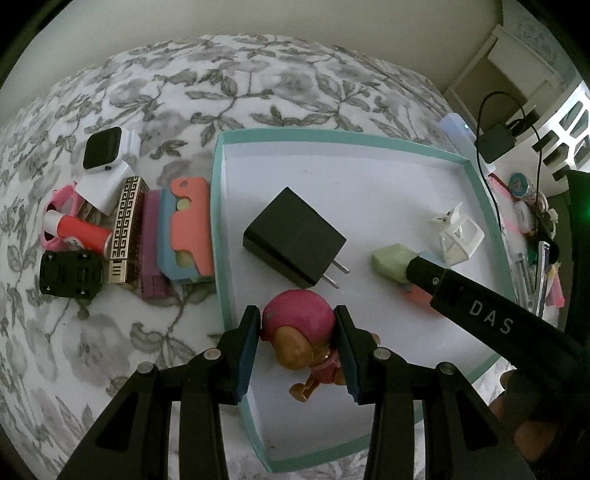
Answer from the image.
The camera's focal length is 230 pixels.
Which is closer to the camera if you compare the point at 317,161 and the point at 338,312?
The point at 338,312.
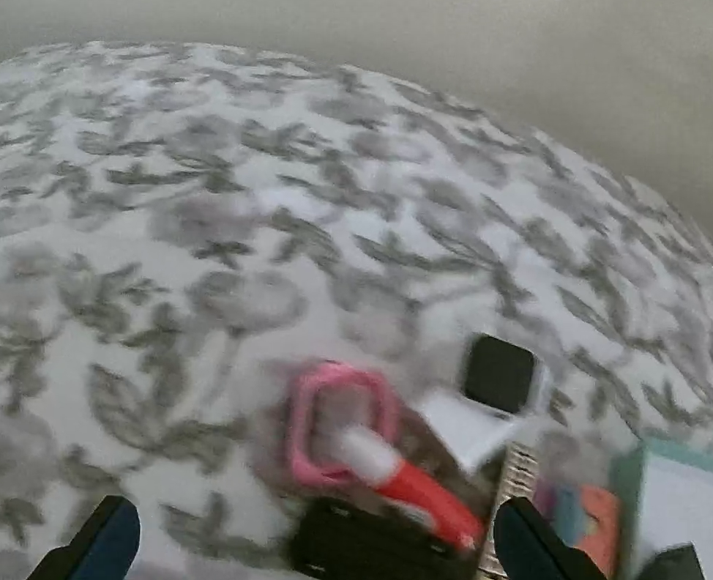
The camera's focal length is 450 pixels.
Which is closer to the camera if you compare the point at 126,432 and the point at 77,506?
The point at 77,506.
